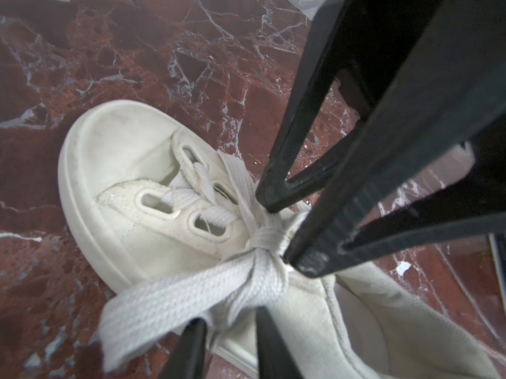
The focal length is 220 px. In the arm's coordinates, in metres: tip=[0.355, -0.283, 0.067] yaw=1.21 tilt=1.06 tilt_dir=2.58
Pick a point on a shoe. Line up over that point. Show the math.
Shoe: at (159, 202)
Spot straight below the gripper: (229, 320)
Error right in the image ≈ -0.037 m
Error up in the image ≈ 0.052 m
Image right, in the arm's axes = (cos(yaw), sin(yaw)) = (cos(1.21), sin(1.21)) = (0.353, 0.936)
Image up, in the arm's axes = (-sin(yaw), cos(yaw)) = (-0.936, 0.353)
Move = error right × image right + error up × image up = -0.037 × (0.353, 0.936) + 0.052 × (-0.936, 0.353) = (-0.062, -0.016) m
Goal = tip + move = (0.355, -0.283) + (-0.062, -0.016) = (0.293, -0.299) m
Length of the move = √((-0.062)² + (-0.016)²) = 0.064 m
Lined up already (within 0.02 m)? 0.064 ≥ 0.02, so no
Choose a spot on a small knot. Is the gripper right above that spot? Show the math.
Small knot: at (268, 237)
Spot straight below the gripper: (229, 320)
Error right in the image ≈ 0.011 m
Error up in the image ≈ 0.029 m
Image right, in the arm's axes = (cos(yaw), sin(yaw)) = (cos(1.21), sin(1.21)) = (0.353, 0.936)
Image up, in the arm's axes = (-sin(yaw), cos(yaw)) = (-0.936, 0.353)
Move = error right × image right + error up × image up = 0.011 × (0.353, 0.936) + 0.029 × (-0.936, 0.353) = (-0.023, 0.021) m
Goal = tip + move = (0.355, -0.283) + (-0.023, 0.021) = (0.332, -0.262) m
Length of the move = √((-0.023)² + 0.021²) = 0.031 m
Lined up (within 0.02 m)? 0.031 ≥ 0.02, so no
